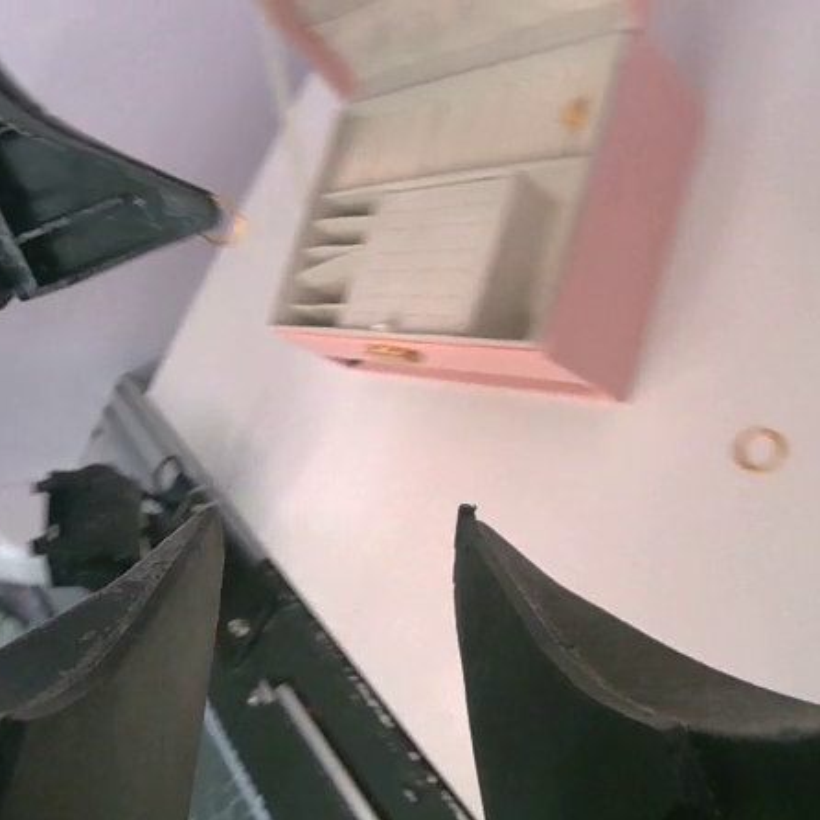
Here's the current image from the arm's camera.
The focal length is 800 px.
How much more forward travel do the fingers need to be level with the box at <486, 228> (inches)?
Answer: That'd be 10.9 inches.
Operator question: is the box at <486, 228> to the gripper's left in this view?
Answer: No
